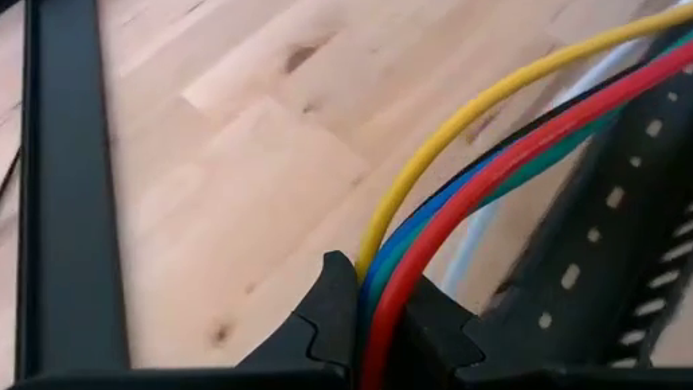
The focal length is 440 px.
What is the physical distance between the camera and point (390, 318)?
0.08 m

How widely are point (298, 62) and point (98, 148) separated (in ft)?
0.43

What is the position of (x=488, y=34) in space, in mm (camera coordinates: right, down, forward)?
(88, -100, 275)

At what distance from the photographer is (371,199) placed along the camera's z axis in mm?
229

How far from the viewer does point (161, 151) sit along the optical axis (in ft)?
0.83

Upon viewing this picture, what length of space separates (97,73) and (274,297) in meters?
0.20

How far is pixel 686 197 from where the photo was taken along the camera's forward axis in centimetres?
21.6

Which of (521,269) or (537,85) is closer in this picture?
(521,269)

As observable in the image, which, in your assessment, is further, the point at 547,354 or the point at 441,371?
the point at 547,354

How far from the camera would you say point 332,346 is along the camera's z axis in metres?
0.06

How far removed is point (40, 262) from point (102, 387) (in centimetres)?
24.0

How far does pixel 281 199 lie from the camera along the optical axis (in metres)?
0.23

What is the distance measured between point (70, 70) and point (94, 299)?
0.17m

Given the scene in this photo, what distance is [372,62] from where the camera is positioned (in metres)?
0.27

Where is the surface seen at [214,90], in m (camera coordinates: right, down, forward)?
(-0.083, -0.065, 0.272)

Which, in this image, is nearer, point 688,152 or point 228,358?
point 228,358

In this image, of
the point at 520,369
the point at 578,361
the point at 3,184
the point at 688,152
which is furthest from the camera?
the point at 3,184

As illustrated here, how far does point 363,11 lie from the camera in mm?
293

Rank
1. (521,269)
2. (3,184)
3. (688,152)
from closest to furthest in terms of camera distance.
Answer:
(521,269)
(688,152)
(3,184)

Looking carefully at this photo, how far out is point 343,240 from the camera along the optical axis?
220 millimetres

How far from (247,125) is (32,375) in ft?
0.55

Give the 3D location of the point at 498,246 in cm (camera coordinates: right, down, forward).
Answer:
(7.3, 2.5, 21.2)

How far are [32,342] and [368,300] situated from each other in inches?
8.12
